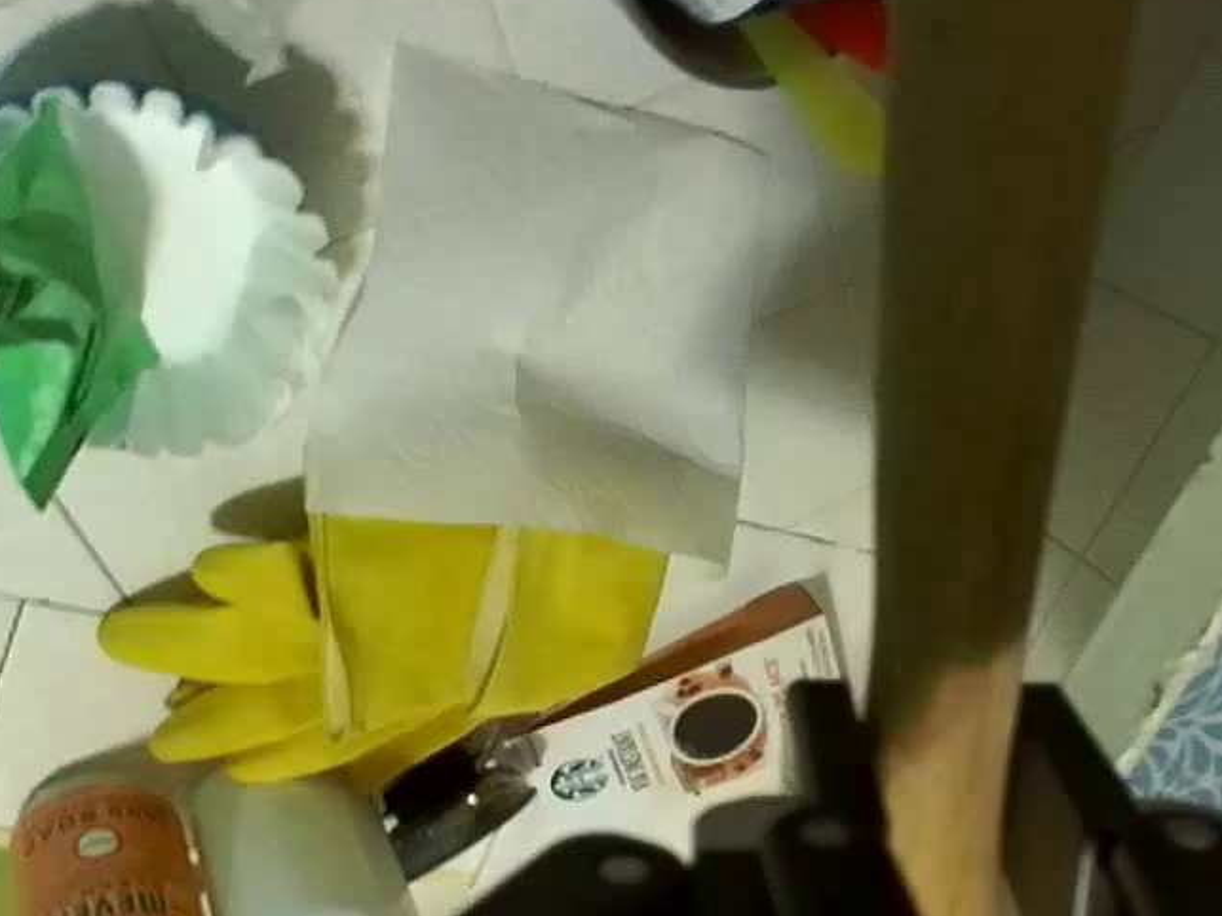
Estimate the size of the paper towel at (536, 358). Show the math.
Real size ≈ 15.9 cm
Opposite edges: (516, 523), (568, 95)
Size in the image = √((568 - 516)² + (523 - 95)²) = 431 px
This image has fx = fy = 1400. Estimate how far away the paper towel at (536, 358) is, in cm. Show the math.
Depth = focal length × real size / size in the image = 1400 × 15.9 / 431 = 51.6 cm
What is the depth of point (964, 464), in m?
0.121
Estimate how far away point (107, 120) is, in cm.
43.4
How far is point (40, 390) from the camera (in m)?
0.404
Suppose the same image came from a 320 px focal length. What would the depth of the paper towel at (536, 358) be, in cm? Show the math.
Depth = focal length × real size / size in the image = 320 × 15.9 / 431 = 11.8 cm
